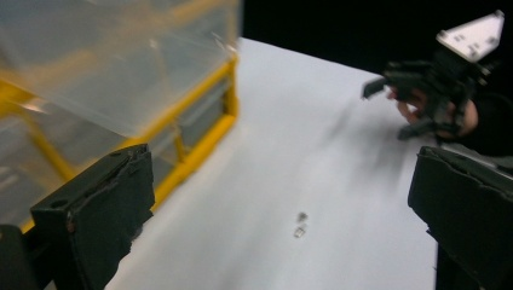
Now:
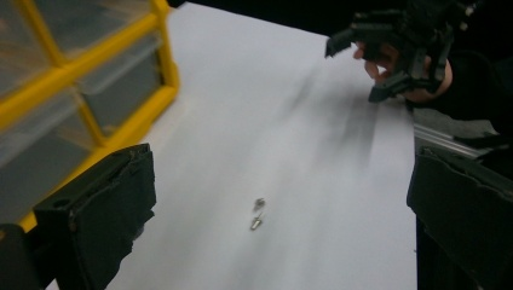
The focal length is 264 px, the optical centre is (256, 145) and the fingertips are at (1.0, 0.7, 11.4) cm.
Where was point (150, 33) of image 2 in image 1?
[223, 77]
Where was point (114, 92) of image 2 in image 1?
[195, 122]
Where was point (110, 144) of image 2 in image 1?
[187, 160]
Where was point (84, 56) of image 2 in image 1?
[182, 98]
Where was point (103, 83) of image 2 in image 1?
[192, 117]
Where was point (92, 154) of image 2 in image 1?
[175, 168]
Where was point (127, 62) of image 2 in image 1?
[207, 100]
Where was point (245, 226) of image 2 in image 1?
[289, 234]
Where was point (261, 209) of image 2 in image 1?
[304, 221]
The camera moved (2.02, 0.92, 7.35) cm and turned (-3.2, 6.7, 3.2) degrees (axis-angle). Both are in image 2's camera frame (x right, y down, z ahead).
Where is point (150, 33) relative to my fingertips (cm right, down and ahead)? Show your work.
Same point in image 1: (223, 77)
Lens distortion: small
Corrected for the turn = (223, 77) rotated by (3.2, -6.7, -3.2) degrees = (186, 62)
Disparity in x = 186 - 150 = 36 px
Pixels from centre = 186 - 256 = -70 px
Depth = (focal length * move right - pixels from centre * move ahead) / disparity = (264 * 2.02 - (-70) * 7.35) / 36 = (533.28 - (-514.5)) / 36 = 1047.78 / 36 = 29.1 cm
Right of the camera ≈ -11.8 cm
Down from the camera ≈ -12.6 cm
Offset = (right, down, depth) - fingertips = (-11.8, -12.6, 29.1) - (1.0, 0.7, 11.4) = (-12.8, -13.3, 17.7) cm
Is that point where the fingertips would close? no
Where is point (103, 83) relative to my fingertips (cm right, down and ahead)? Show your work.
Same point in image 1: (192, 117)
Lens distortion: small
Corrected for the turn = (192, 117) rotated by (3.2, -6.7, -3.2) degrees = (156, 105)
Disparity in x = 156 - 103 = 53 px
Pixels from centre = 156 - 256 = -100 px
Depth = (focal length * move right - pixels from centre * move ahead) / disparity = (264 * 2.02 - (-100) * 7.35) / 53 = (533.28 - (-735)) / 53 = 1268.28 / 53 = 23.9 cm
Right of the camera ≈ -14.0 cm
Down from the camera ≈ -5.7 cm
Offset = (right, down, depth) - fingertips = (-14.0, -5.7, 23.9) - (1.0, 0.7, 11.4) = (-15.0, -6.4, 12.5) cm
Is that point where the fingertips would close? no
